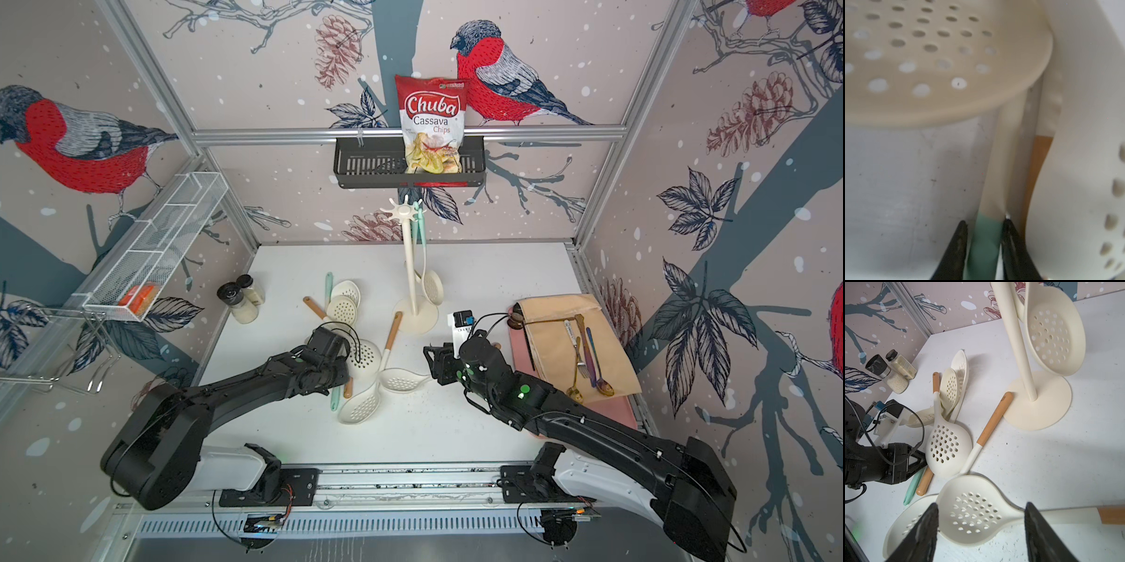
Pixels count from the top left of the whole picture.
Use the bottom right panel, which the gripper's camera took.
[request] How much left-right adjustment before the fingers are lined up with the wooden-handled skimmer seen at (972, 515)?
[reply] Left 1.1 cm.
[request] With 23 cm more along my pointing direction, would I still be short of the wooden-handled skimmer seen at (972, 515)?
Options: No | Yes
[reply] No
